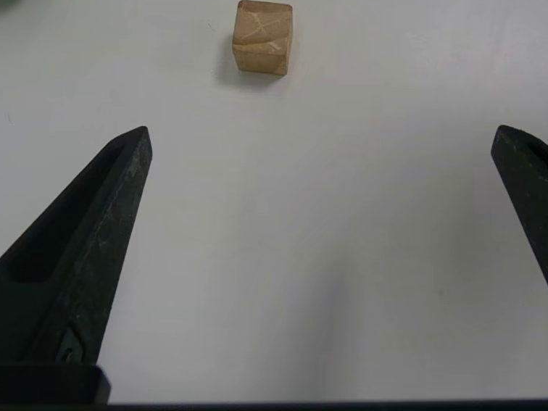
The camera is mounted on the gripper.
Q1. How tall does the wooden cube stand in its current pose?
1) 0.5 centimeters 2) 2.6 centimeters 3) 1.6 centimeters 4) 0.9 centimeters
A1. 2)

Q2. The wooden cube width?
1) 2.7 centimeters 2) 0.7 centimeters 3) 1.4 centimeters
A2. 1)

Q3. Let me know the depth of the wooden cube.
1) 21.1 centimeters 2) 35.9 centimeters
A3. 1)

